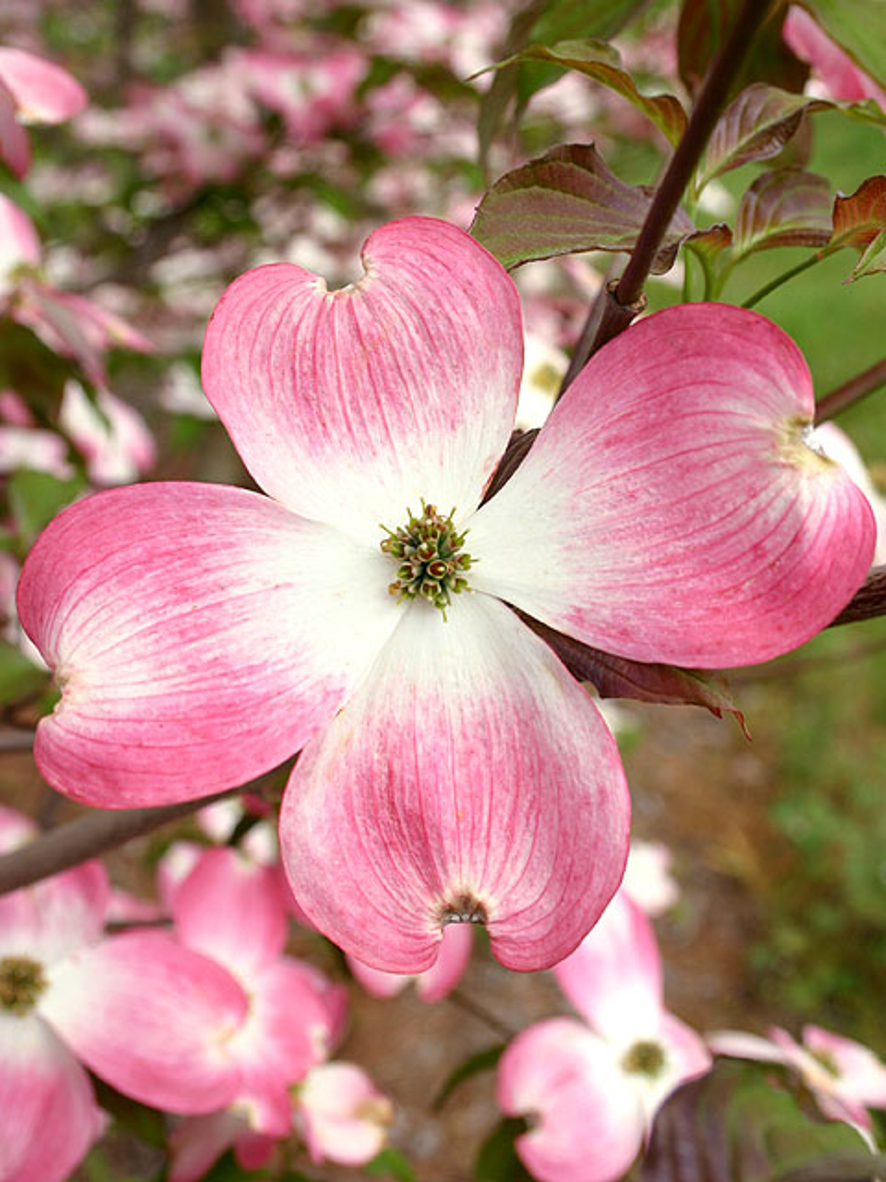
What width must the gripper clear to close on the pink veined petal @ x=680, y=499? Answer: About 3.6 centimeters.
